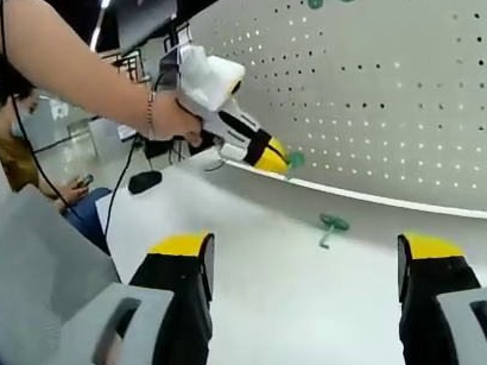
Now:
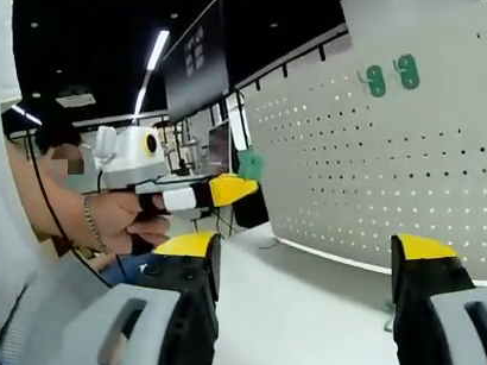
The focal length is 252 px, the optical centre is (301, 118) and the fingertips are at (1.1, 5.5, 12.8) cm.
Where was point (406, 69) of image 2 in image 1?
out of view
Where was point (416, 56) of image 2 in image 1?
out of view
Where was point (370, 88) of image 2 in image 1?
[307, 0]
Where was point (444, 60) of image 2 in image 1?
out of view
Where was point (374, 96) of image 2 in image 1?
[311, 9]
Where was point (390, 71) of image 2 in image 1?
out of view
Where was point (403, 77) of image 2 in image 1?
out of view
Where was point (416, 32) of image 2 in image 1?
out of view
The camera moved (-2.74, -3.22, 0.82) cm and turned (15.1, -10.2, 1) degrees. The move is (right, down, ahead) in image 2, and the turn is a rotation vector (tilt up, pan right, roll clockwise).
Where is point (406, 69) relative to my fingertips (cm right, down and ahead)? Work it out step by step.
Match in image 1: out of view, so can't triangulate
Estimated depth ≈ 30.1 cm
Right of the camera ≈ 13.6 cm
Down from the camera ≈ -6.4 cm
From the fingertips = (right, down, depth) - fingertips = (13.6, -6.4, 30.1) - (1.1, 5.5, 12.8) = (12.5, -11.9, 17.3) cm
Would the fingertips close on that exact spot? no
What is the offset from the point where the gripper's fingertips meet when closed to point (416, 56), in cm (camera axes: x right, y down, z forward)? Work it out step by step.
Match in image 1: out of view, so can't triangulate
Estimated depth ≈ 28.8 cm
Right of the camera ≈ 14.5 cm
Down from the camera ≈ -7.9 cm
From the fingertips = (right, down, depth) - fingertips = (14.5, -7.9, 28.8) - (1.1, 5.5, 12.8) = (13.4, -13.4, 16.0) cm
Would the fingertips close on that exact spot? no
